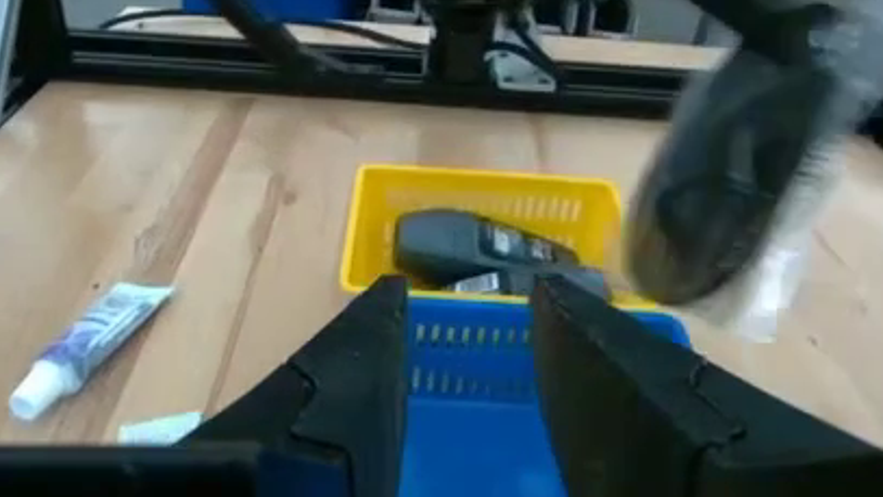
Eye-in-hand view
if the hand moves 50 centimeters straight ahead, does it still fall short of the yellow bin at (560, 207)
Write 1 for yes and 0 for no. 0
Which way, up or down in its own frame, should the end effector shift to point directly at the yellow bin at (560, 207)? down
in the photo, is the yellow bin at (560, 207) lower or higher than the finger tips higher
